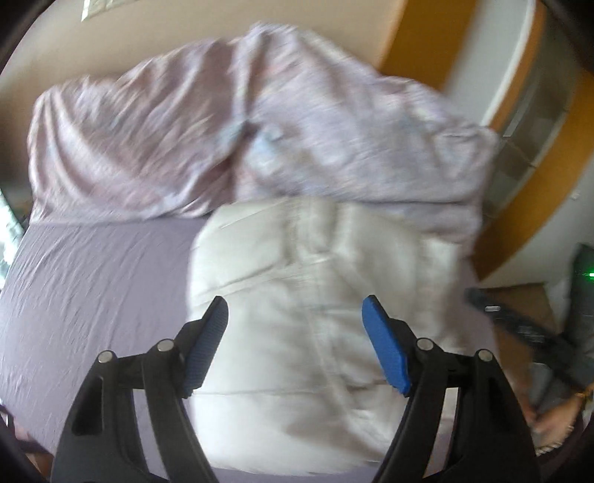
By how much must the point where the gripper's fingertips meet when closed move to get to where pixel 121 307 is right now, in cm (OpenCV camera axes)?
(-25.9, 6.2, 12.4)

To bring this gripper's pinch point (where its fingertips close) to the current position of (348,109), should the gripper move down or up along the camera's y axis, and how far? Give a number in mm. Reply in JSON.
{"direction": "up", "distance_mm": 232}

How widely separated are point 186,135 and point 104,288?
0.919 feet

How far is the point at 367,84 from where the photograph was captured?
0.960 feet

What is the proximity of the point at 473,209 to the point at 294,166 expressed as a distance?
0.470 metres

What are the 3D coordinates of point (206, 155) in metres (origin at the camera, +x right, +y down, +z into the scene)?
(-0.142, -0.135, 0.323)

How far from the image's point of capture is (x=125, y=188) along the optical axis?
31.2cm

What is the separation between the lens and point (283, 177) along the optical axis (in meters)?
0.353

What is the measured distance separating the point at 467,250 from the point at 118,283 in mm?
751

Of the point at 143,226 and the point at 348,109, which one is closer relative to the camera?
the point at 348,109

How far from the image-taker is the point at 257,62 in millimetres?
264

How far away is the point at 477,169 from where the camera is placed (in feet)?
1.219

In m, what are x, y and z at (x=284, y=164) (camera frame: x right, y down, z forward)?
(-0.019, -0.121, 0.343)

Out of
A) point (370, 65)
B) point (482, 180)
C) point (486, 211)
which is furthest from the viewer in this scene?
point (486, 211)

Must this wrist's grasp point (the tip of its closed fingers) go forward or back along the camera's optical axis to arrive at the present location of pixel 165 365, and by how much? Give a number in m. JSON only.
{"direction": "back", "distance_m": 0.071}

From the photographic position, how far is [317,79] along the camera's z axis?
10.89 inches

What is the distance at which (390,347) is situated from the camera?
0.080 m

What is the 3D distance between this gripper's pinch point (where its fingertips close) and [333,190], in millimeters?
272

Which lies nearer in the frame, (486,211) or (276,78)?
(276,78)

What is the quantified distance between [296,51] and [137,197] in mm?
359

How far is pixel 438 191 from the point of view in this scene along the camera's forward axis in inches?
14.61

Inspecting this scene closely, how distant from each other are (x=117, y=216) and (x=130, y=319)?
21.0 centimetres

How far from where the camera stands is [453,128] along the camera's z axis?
0.311 m

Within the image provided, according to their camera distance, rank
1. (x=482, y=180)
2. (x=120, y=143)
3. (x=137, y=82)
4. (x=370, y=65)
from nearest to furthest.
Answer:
(x=137, y=82) < (x=120, y=143) < (x=370, y=65) < (x=482, y=180)

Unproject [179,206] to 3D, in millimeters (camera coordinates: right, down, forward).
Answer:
(-199, -61, 351)

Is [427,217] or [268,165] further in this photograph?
[427,217]

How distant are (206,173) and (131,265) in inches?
7.83
